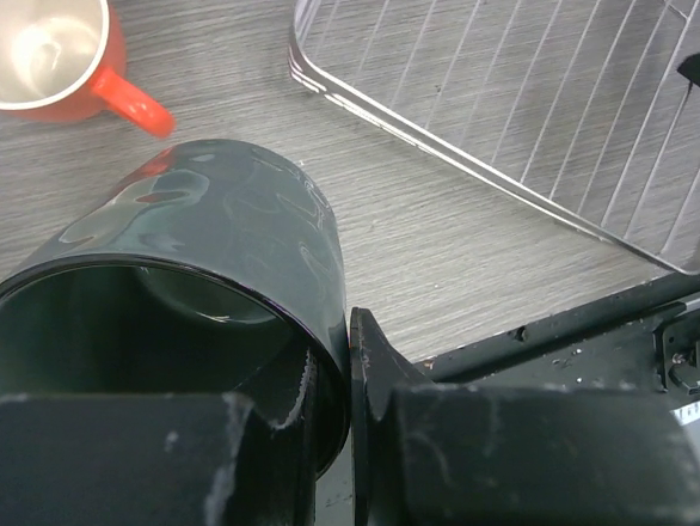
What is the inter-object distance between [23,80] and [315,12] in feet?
0.61

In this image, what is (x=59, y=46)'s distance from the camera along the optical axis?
0.907 ft

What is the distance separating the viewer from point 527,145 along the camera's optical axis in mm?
379

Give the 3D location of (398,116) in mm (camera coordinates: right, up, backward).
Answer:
(36, 108, -345)

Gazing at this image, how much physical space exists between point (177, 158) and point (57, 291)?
51 mm

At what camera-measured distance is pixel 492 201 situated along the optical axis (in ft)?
1.24

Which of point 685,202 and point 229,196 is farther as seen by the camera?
point 685,202

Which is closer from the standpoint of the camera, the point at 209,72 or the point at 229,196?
the point at 229,196

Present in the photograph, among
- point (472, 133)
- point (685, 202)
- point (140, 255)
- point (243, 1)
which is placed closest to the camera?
point (140, 255)

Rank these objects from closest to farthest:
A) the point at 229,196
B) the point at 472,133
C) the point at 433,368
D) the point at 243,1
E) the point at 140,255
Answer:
the point at 140,255 < the point at 229,196 < the point at 243,1 < the point at 472,133 < the point at 433,368

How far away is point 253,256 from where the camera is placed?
10.6cm

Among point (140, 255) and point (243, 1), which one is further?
point (243, 1)

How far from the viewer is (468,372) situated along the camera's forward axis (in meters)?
0.41

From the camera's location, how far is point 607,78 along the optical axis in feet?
1.29

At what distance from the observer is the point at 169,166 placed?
136 millimetres

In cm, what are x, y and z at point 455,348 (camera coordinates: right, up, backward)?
(8.8, -7.1, -38.9)

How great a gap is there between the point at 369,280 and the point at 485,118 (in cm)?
15.6

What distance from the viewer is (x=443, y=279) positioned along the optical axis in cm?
37.6

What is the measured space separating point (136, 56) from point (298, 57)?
0.338 ft

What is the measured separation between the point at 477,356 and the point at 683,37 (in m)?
0.34

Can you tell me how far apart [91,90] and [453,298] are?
28.5 centimetres

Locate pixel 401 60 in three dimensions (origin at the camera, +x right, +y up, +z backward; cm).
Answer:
(3.8, 14.8, -33.9)

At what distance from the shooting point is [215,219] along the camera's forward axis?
0.11 m
